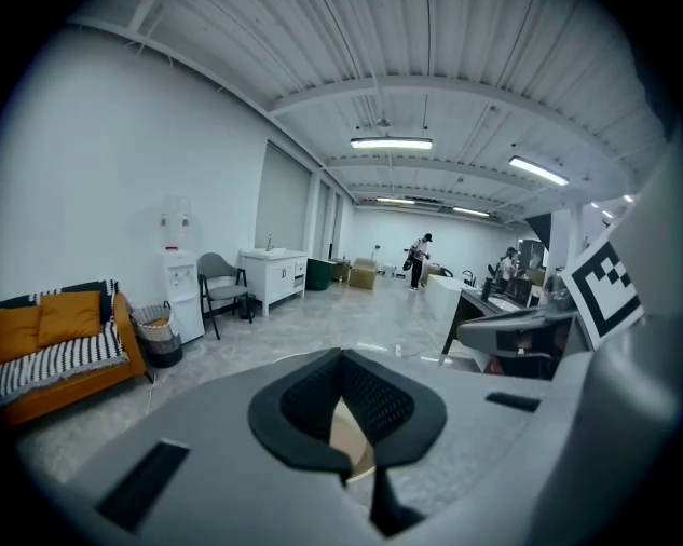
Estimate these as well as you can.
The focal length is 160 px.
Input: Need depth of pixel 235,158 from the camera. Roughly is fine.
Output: 1.6 meters
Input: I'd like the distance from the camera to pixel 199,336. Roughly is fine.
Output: 1.3 meters
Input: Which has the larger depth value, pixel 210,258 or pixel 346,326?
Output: pixel 346,326
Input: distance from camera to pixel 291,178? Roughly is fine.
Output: 2.9 meters
